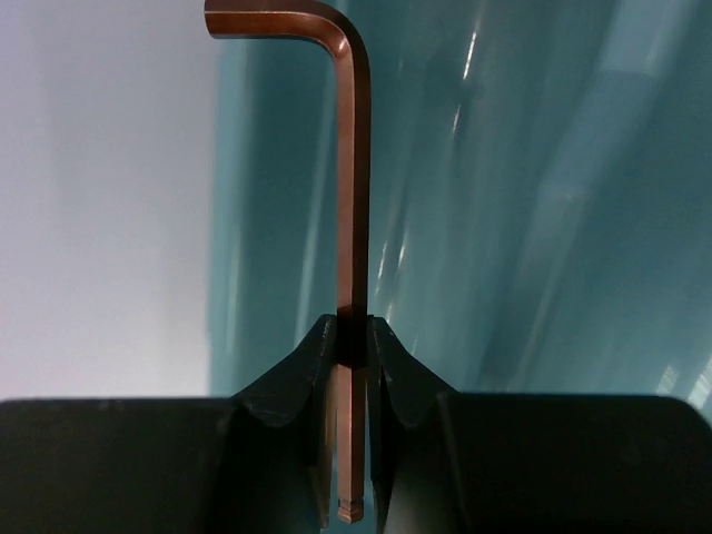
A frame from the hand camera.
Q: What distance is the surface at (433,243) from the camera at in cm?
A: ~21.2 cm
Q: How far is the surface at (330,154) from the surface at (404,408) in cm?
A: ~14.7 cm
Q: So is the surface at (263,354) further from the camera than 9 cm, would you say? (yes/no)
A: Yes
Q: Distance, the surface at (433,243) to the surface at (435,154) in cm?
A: ~4.2 cm
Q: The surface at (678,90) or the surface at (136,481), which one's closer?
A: The surface at (136,481)
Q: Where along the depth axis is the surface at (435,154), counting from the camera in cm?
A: ~20.4 cm
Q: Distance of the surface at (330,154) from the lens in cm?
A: ~19.8 cm
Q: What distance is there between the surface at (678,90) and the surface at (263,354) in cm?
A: ~19.2 cm
